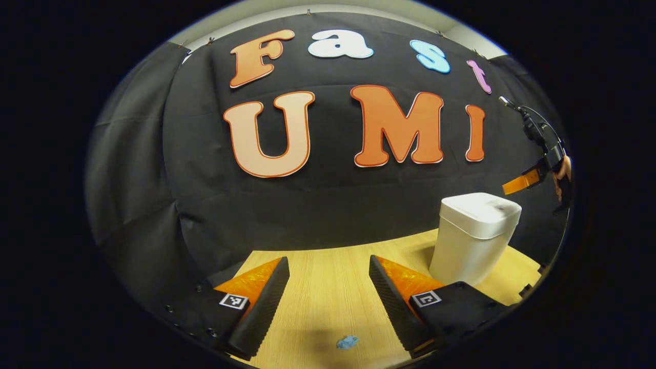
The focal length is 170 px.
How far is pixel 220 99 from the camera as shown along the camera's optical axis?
47.6 cm

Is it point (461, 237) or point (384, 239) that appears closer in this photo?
point (461, 237)

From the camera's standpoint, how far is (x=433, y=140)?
0.514 m

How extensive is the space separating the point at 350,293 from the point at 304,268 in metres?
0.206

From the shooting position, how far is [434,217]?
0.603 meters

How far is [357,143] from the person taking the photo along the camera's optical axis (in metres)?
0.531

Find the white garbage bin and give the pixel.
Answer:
(474, 241)

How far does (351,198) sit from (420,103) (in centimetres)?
49.9

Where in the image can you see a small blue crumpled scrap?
(347, 341)

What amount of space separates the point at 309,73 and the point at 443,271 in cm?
85.1

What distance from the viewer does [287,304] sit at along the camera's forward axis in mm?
340

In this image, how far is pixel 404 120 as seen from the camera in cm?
49.9

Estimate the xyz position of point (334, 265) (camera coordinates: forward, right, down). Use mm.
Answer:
(525, 26, 313)

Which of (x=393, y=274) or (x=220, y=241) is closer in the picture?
(x=393, y=274)

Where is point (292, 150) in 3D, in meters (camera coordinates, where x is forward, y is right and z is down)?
(0.528, -0.118, -0.142)

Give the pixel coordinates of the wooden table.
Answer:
[332, 287]

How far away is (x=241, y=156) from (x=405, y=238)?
75.8 centimetres

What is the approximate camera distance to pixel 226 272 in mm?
572

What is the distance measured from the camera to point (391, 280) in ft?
0.307
